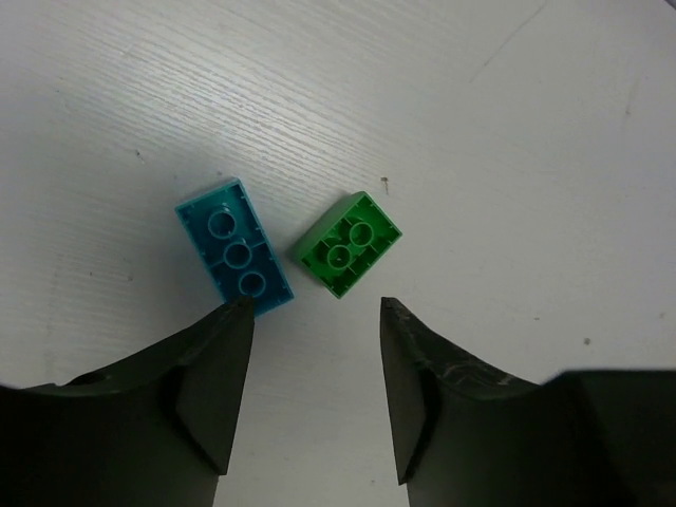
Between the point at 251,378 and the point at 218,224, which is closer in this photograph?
the point at 218,224

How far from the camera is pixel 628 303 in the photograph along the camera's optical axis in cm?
30.6

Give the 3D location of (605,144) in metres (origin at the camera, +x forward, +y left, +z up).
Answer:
(0.264, -0.178, 0.073)

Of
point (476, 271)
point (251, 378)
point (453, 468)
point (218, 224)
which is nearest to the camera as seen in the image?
point (453, 468)

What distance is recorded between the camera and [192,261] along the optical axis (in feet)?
0.689

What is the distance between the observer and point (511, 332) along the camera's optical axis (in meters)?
0.280

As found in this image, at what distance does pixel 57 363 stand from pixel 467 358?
0.203 meters

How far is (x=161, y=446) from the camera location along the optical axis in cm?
7.2

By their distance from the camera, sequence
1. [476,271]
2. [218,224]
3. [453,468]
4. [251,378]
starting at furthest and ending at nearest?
1. [476,271]
2. [251,378]
3. [218,224]
4. [453,468]

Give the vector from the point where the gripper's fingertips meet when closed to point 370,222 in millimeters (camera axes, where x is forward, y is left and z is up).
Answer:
(62, -26, 35)

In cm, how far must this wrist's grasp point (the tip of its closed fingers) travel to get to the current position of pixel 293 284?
8.0

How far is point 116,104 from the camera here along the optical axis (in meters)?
0.184

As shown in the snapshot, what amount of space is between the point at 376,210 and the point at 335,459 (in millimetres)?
165

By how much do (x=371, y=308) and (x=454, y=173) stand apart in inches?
3.63

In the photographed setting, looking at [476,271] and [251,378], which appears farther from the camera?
[476,271]

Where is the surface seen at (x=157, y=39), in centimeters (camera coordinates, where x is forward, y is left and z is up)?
(18.2, 7.6, 9.7)

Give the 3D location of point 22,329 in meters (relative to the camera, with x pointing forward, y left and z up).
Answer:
(0.195, 0.146, -0.034)

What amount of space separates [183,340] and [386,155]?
160 mm

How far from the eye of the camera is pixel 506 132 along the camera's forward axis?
24.2 centimetres

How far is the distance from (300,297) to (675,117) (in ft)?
0.907

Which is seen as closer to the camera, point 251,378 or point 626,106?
point 251,378

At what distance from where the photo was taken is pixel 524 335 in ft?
0.932

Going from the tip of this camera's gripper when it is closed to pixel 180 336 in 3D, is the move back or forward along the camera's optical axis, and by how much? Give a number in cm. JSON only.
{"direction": "back", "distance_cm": 4.7}

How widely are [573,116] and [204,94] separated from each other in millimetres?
216

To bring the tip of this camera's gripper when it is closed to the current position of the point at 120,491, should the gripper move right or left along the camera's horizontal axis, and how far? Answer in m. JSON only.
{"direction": "left", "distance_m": 0.028}

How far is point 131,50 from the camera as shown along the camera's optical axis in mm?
180

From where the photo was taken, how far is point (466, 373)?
7.9 centimetres
